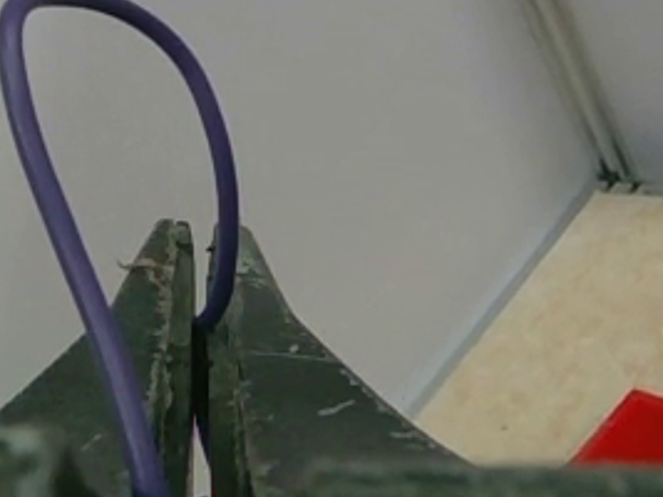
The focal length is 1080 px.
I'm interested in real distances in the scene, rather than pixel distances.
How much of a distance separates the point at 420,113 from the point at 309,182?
0.151 meters

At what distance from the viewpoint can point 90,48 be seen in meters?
0.786

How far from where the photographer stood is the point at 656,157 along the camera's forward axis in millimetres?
1171

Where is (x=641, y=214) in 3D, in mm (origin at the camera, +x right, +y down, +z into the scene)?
(302, -37, 1104)

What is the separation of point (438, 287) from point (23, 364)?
97.2cm

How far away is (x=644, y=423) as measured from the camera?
795 millimetres

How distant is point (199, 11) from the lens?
0.845 meters

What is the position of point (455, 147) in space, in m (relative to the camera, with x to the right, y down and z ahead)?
(0.117, -0.100, 1.060)

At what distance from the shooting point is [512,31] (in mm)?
1103

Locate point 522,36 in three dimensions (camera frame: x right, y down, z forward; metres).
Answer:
(0.193, -0.219, 1.112)

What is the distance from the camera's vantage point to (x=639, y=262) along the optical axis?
3.423 feet

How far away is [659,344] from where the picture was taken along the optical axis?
95.1cm

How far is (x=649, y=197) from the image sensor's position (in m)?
1.118

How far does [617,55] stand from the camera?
1.110 metres
